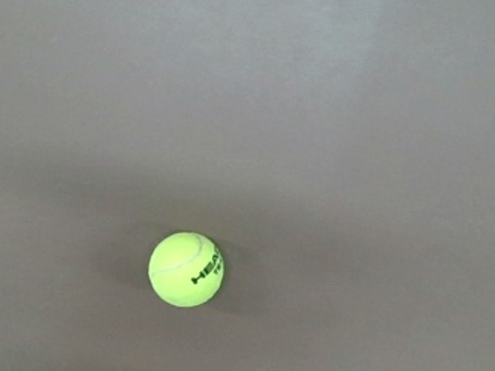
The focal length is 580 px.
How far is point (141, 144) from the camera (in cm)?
52.9
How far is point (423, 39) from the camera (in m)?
0.494
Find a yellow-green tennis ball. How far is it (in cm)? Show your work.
Location: (187, 267)
Opposite edges: (148, 269), (223, 269)
Span in the image = 223 − 148 = 75 px
Real span ≈ 6.1 cm
Distance = focal length × real span / span in the image = 580 × 6.1 / 75 = 47.2 cm
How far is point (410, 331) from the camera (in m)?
0.550
